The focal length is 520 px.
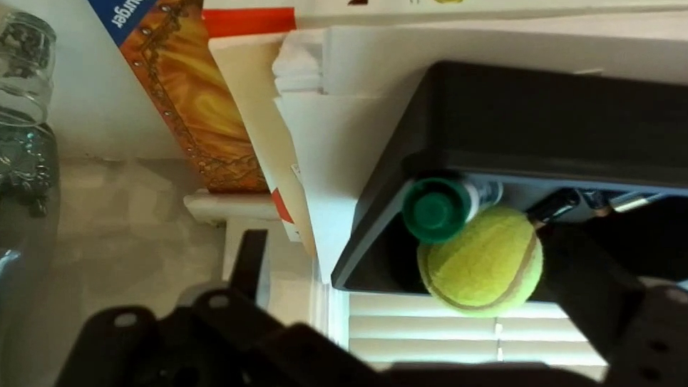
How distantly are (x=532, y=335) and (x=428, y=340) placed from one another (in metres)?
0.087

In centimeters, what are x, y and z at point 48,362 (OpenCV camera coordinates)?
(-25.4, 14.6, 44.2)

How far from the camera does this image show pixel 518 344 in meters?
0.454

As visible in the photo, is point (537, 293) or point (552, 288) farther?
point (537, 293)

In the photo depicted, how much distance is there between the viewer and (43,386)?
1.426ft

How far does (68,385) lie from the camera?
0.088 meters

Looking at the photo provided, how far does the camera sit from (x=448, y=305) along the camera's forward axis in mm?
279

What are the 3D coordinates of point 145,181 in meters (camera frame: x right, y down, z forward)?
(-0.195, -0.012, 0.504)

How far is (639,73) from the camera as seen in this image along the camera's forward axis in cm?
19.1

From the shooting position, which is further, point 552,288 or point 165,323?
point 552,288

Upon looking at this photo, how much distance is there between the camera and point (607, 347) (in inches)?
5.35

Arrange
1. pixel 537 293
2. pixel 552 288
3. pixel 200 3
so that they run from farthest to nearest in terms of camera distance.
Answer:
pixel 537 293
pixel 200 3
pixel 552 288

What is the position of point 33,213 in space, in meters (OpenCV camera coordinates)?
(-0.282, 0.018, 0.460)

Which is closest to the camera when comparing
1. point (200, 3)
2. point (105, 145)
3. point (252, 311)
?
point (252, 311)

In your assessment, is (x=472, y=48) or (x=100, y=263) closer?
(x=472, y=48)

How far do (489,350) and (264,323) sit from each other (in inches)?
15.29

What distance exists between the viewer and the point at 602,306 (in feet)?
0.448

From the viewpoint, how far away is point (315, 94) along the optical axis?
204 mm

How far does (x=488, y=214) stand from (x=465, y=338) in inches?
8.67

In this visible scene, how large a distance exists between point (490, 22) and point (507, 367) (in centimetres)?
12.4

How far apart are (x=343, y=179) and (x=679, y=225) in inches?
6.61

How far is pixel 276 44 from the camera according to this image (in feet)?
0.642

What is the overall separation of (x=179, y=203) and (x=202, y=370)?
15.88 inches
